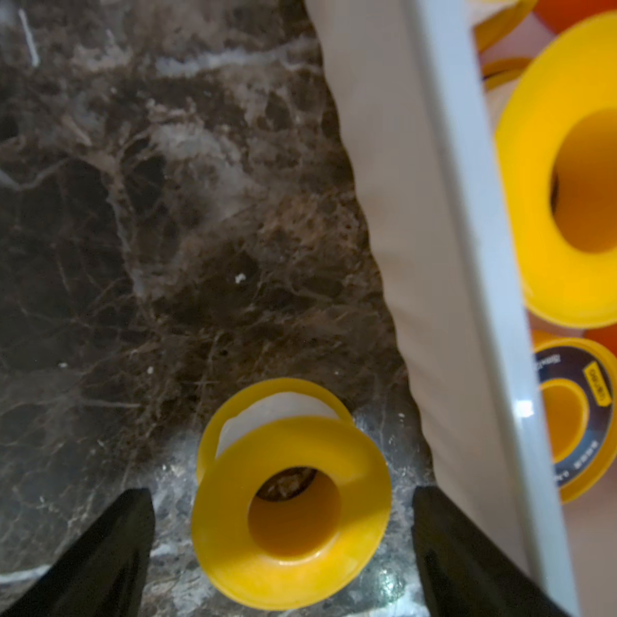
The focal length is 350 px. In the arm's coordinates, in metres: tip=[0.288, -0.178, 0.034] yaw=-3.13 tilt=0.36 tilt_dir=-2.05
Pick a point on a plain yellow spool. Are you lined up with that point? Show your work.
Plain yellow spool: pixel (278, 554)
Spot straight below the gripper: (267, 452)
Offset right in the image ≈ 0.000 m
Offset up in the image ≈ -0.016 m
Image right, in the arm's axes = (cos(yaw), sin(yaw)) = (cos(-3.13), sin(-3.13)) = (-1.000, -0.012)
Image up, in the arm's axes = (-sin(yaw), cos(yaw)) = (0.012, -1.000)
Move = offset right × image right + offset up × image up = 0.000 × (-1.000, -0.012) + (-0.016) × (0.012, -1.000) = (0.000, 0.016) m
Goal = tip + move = (0.288, -0.178) + (0.000, 0.016) = (0.288, -0.162) m
Distance to move = √(0.000² + 0.016²) = 0.016 m
Lined up (within 0.02 m)? 0.016 < 0.02, so yes
